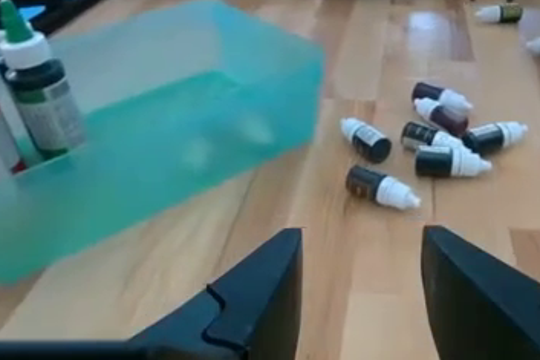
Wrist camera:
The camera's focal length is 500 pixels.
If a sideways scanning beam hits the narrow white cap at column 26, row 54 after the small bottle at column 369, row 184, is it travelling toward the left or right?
Left
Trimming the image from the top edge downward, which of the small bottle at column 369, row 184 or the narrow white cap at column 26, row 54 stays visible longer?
The small bottle
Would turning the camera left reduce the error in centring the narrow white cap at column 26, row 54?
Yes
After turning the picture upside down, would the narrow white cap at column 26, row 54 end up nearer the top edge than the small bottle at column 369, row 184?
No
